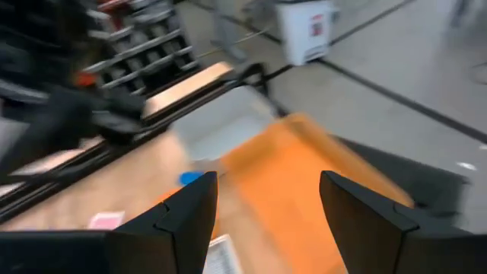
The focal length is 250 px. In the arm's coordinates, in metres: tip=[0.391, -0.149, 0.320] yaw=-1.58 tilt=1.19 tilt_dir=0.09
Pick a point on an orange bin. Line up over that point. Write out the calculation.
Orange bin: at (305, 175)
Where the gripper would land: below the image
Error right in the image ≈ 0.034 m
Error up in the image ≈ 0.229 m
Image right, in the arm's axes = (cos(yaw), sin(yaw)) = (cos(-1.58), sin(-1.58)) = (-0.009, -1.000)
Image up, in the arm's axes = (-sin(yaw), cos(yaw)) = (1.000, -0.009)
Move = error right × image right + error up × image up = 0.034 × (-0.009, -1.000) + 0.229 × (1.000, -0.009) = (0.229, -0.036) m
Target = tip + move = (0.391, -0.149) + (0.229, -0.036) = (0.620, -0.185) m
Distance to move = √(0.229² + (-0.036)²) = 0.232 m
Lined up already (within 0.02 m)? 0.232 ≥ 0.02, so no
